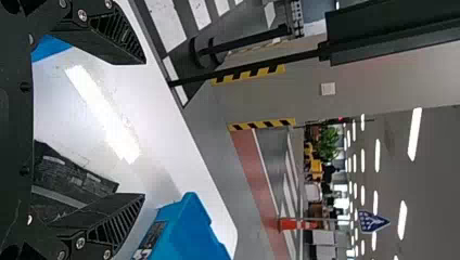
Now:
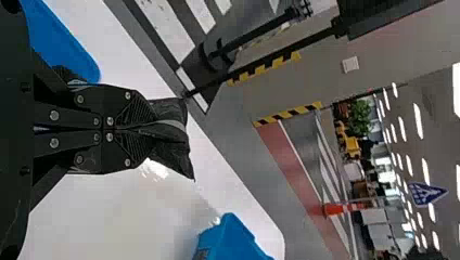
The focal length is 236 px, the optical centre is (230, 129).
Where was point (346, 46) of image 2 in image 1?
[327, 70]
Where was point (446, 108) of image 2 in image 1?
[402, 147]
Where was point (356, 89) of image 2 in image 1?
[329, 114]
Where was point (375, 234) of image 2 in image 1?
[321, 255]
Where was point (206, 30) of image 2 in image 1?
[200, 27]
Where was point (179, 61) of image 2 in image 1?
[168, 50]
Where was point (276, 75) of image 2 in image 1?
[259, 84]
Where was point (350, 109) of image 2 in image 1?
[321, 134]
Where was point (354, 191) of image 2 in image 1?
[310, 210]
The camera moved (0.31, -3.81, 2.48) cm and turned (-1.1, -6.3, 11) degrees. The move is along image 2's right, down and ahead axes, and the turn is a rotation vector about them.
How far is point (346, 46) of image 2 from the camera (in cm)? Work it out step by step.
Same point in image 1: (327, 70)
Lens distortion: small
With the camera's turn undone = (327, 70) rotated by (1.1, 6.3, -11) degrees = (345, 41)
Shift in y = 41 - 46 = -5 px, too small to triangulate
Estimated depth ≈ 201.9 cm
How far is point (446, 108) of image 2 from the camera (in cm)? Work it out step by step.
Same point in image 1: (402, 147)
Lens distortion: small
With the camera's turn undone = (402, 147) rotated by (1.1, 6.3, -11) degrees = (445, 105)
Shift in y = 105 - 108 = -3 px, too small to triangulate
Estimated depth ≈ 454.8 cm
